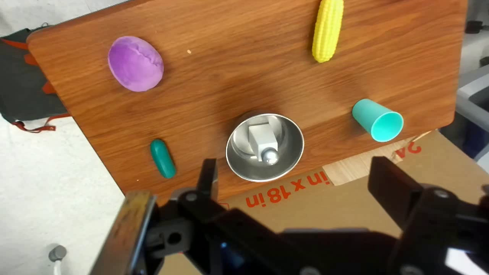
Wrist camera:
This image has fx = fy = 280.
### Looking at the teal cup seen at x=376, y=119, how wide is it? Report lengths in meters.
About 0.05 m across.

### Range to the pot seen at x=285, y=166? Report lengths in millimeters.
About 464 mm.

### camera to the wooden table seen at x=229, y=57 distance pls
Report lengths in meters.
It's 0.40 m away.

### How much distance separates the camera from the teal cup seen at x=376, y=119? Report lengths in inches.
It's 16 in away.

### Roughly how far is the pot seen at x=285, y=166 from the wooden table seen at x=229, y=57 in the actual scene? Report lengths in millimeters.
Looks like 195 mm.

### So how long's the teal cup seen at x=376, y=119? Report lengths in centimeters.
It measures roughly 8 cm.

